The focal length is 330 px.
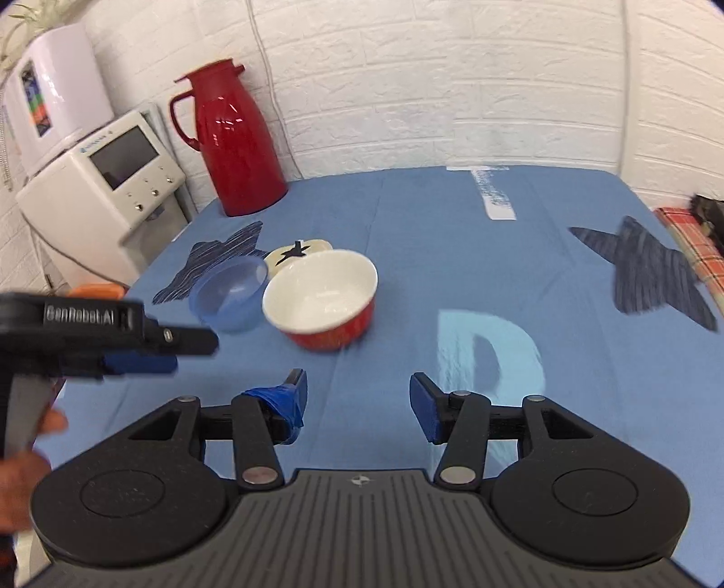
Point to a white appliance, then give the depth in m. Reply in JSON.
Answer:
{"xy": [109, 190], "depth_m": 0.494}

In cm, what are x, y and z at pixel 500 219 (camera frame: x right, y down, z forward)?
(19.0, -10.4, 42.9)

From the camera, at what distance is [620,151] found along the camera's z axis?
47.4 cm

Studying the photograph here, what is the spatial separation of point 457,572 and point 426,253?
38.4cm

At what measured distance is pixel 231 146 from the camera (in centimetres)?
52.6

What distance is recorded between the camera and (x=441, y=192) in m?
0.514

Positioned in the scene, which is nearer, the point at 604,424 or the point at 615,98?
the point at 604,424

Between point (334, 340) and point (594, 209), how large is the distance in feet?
1.422

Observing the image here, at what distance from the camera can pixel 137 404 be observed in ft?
0.995

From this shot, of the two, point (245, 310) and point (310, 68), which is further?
point (310, 68)

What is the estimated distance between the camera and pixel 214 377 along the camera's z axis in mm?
317

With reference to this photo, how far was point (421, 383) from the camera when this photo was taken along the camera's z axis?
0.118m

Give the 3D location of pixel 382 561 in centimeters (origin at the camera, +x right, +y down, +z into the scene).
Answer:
(0.3, 3.8, 3.7)

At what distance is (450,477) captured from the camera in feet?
0.187

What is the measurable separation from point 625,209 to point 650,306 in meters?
0.225

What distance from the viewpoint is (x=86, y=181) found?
45.4 cm

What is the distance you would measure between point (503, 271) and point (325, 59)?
0.471 m

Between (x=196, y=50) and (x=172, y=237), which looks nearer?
(x=196, y=50)
